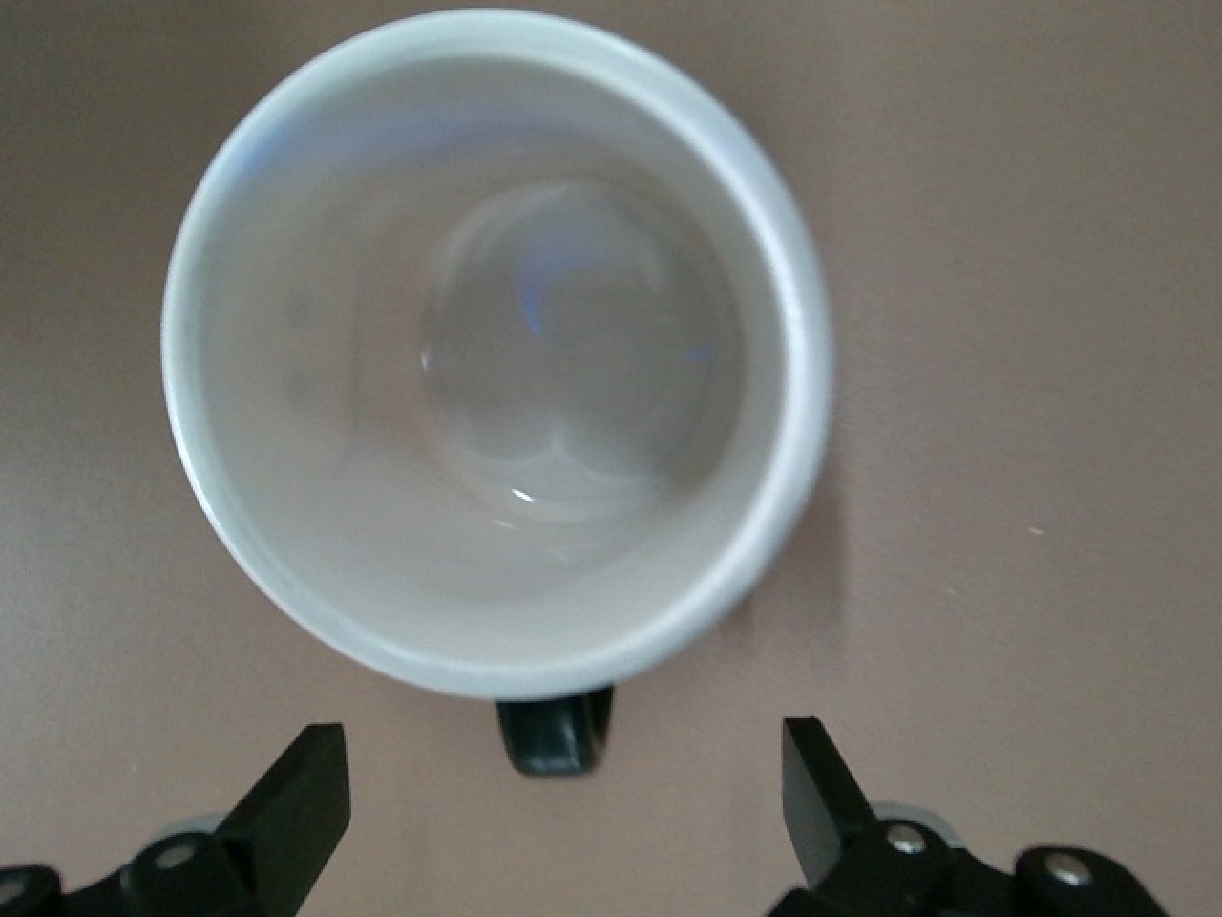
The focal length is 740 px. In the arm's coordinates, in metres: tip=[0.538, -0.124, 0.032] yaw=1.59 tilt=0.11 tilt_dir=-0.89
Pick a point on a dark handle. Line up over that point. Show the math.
Dark handle: pixel (554, 732)
Going straight down, the gripper lands at: (566, 730)
Gap right in the picture ~ 0.001 m
Gap up in the picture ~ 0.013 m
Picture right, in the arm's axes = (cos(yaw), sin(yaw)) = (cos(1.59), sin(1.59)) = (-0.019, 1.000)
Picture up, in the arm's axes = (-sin(yaw), cos(yaw)) = (-1.000, -0.019)
Move = gap right * picture right + gap up * picture up = 0.001 * (-0.019, 1.000) + 0.013 * (-1.000, -0.019) = (-0.013, 0.001) m
Goal = tip + move = (0.538, -0.124) + (-0.013, 0.001) = (0.525, -0.123) m
Distance to move = sqrt((-0.013)**2 + 0.001**2) = 0.013 m
Lined up to begin with (within 0.02 m)? 0.013 < 0.02, so yes
